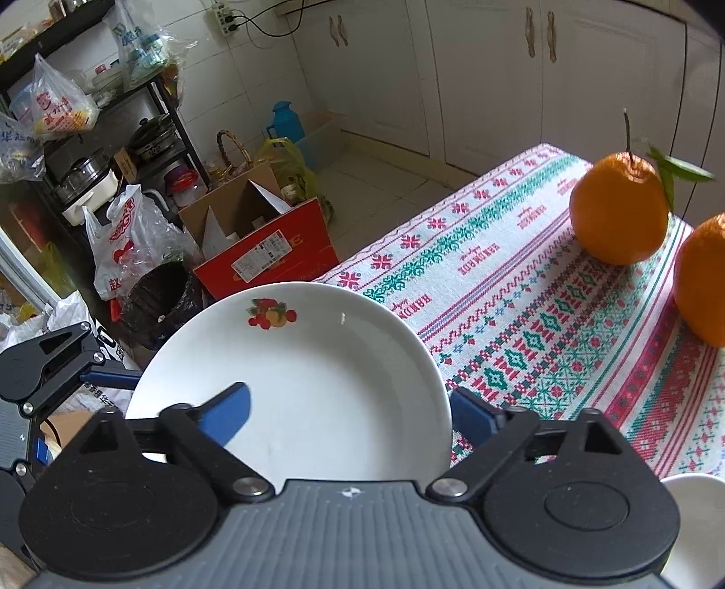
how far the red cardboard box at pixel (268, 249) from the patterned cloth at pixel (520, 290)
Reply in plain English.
That's roughly 598 millimeters.
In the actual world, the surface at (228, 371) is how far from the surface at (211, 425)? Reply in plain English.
The distance is about 87 millimeters.
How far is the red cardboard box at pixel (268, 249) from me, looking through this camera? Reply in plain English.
Depth: 710 millimeters.
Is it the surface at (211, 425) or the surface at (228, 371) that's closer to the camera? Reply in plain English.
The surface at (211, 425) sits closer.
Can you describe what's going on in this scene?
A black gripper with blue pads is positioned at a white plate over a table with a patterned cloth, and two orange fruits sit on the cloth. Another white dish is partly visible at the right edge. Behind the table are pale cabinets, a tiled wall, and a cluttered corner with shelves, plastic bags and a cardboard box.
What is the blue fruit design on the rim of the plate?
The fruit design on the plate isn't blue; it is mostly red and yellow with green leaves.
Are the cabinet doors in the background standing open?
No, the cabinet doors that can be seen are closed.
